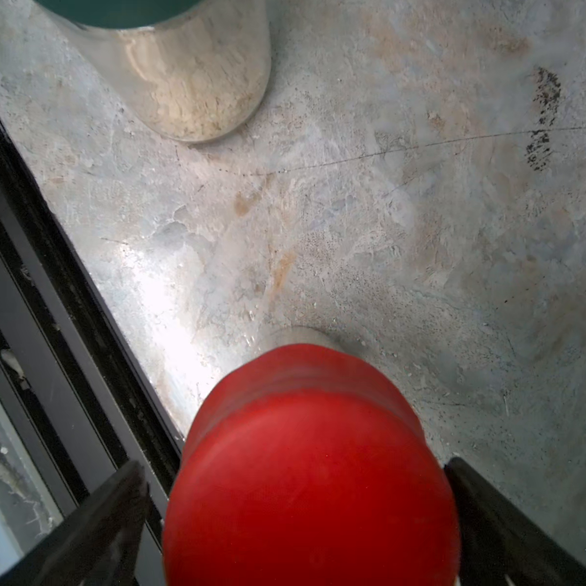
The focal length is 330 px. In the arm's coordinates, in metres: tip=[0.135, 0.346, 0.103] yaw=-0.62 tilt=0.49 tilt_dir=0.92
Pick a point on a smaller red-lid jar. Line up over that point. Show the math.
Smaller red-lid jar: pixel (307, 467)
Spot straight below the gripper: (288, 477)
Error right in the picture ~ 0.003 m
Error up in the picture ~ 0.016 m
Picture right, in the arm's axes = (cos(yaw), sin(yaw)) = (cos(-0.62), sin(-0.62)) = (0.814, -0.581)
Picture up, in the arm's axes = (-sin(yaw), cos(yaw)) = (0.581, 0.814)
Move = error right * picture right + error up * picture up = 0.003 * (0.814, -0.581) + 0.016 * (0.581, 0.814) = (0.012, 0.011) m
New position = tip + move = (0.135, 0.346) + (0.012, 0.011) = (0.147, 0.357) m
Distance to move = sqrt(0.012**2 + 0.011**2) = 0.016 m
Lined up to begin with (within 0.02 m)? 0.016 < 0.02, so yes
